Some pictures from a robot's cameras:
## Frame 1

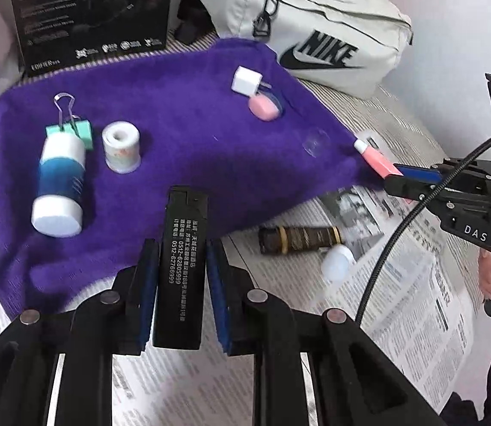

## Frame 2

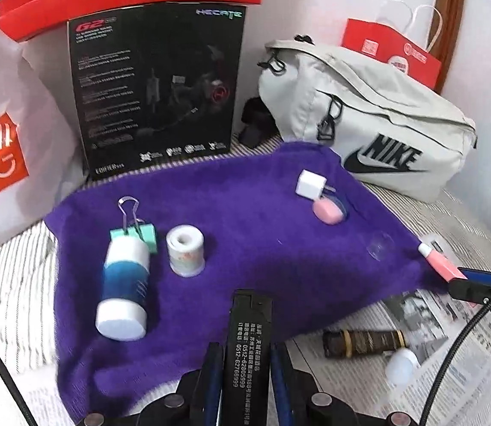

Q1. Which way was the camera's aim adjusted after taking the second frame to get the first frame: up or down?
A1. Down

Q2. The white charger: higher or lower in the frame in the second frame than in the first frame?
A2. Lower

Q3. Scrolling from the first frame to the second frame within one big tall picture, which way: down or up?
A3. Up

